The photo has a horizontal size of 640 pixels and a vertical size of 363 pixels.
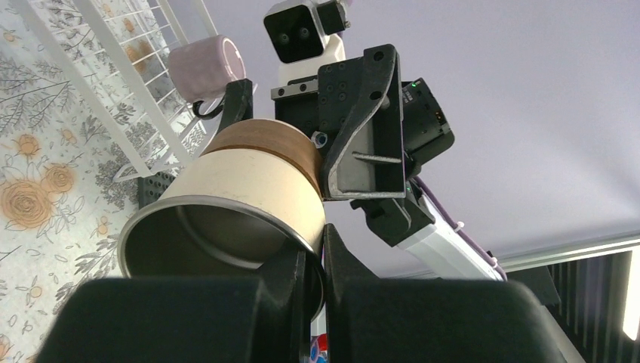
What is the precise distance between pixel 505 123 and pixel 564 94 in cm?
12.0

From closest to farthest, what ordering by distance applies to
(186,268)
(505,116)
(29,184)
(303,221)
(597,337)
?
(303,221), (186,268), (29,184), (505,116), (597,337)

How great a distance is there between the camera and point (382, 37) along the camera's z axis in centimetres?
62.8

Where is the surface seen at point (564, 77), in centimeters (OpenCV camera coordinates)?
(48.5, -21.4, 64.1)

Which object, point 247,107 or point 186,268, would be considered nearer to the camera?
point 186,268

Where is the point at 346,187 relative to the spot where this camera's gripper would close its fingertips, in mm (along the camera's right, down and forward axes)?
(15, -17, 18)

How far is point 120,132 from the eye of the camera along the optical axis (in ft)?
1.116

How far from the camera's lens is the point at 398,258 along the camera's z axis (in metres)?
0.848

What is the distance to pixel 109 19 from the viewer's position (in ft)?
1.447

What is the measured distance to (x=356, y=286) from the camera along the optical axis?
0.035 m

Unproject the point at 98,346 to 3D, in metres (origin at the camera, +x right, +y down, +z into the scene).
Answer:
(-0.021, 0.015, 0.030)

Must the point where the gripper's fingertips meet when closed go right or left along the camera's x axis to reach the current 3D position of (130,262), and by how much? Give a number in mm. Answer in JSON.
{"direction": "left", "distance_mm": 71}

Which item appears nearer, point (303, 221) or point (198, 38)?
point (303, 221)

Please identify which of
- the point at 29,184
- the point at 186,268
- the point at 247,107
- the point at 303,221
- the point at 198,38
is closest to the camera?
the point at 303,221

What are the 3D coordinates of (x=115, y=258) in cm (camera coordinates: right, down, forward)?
(-23.0, 8.2, 36.0)

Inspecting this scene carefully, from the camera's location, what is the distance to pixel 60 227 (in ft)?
1.009

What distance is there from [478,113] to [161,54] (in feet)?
2.046

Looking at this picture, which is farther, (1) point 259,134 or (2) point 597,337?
(2) point 597,337

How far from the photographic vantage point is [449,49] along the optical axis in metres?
0.631

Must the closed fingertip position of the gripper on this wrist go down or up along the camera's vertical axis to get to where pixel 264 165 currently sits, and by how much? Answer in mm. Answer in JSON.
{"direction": "up", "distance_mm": 26}

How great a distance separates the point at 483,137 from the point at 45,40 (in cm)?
73.3

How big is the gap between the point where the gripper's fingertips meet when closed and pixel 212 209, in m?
0.049

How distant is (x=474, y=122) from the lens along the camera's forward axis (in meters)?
0.692

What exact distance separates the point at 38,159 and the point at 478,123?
727 millimetres

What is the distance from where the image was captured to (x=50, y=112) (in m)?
0.327

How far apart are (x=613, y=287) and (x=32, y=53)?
3.127m

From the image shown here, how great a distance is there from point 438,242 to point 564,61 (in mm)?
523
